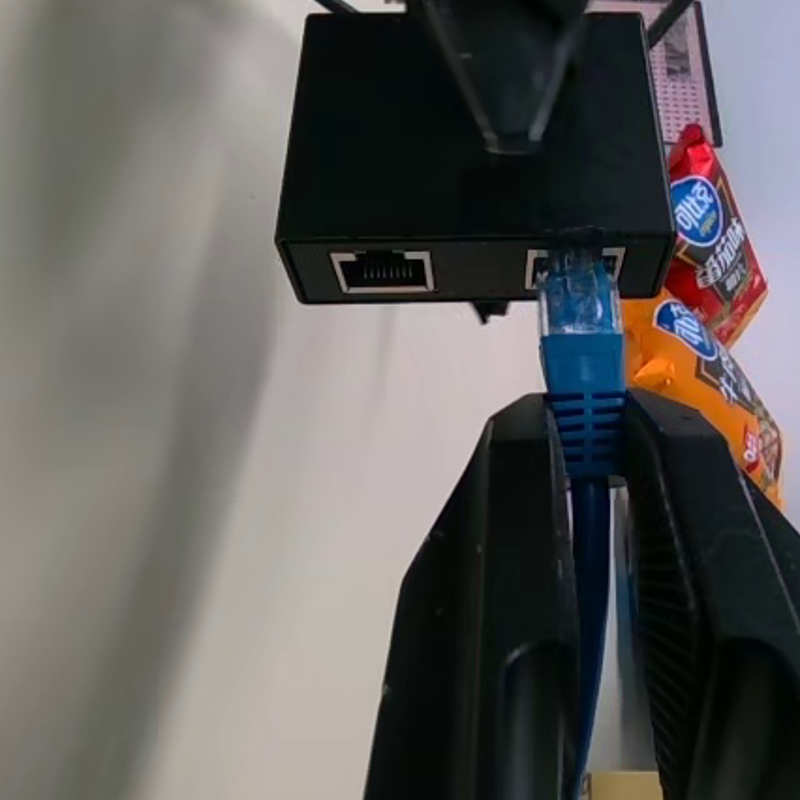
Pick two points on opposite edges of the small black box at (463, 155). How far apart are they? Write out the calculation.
Real span ≈ 5.6 cm
Edges: (288, 159), (662, 152)
Apparent span = √((662 − 288)² + (159 − 152)²) = 374 px
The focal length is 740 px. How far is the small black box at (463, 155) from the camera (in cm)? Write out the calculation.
Distance = focal length × real span ÷ apparent span = 740 × 5.6 ÷ 374 = 11.1 cm
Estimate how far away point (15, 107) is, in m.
0.139
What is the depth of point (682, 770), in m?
0.064
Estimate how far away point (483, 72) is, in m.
0.097
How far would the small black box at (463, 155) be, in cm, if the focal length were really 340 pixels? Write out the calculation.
Distance = focal length × real span ÷ apparent span = 340 × 5.6 ÷ 374 = 5.1 cm
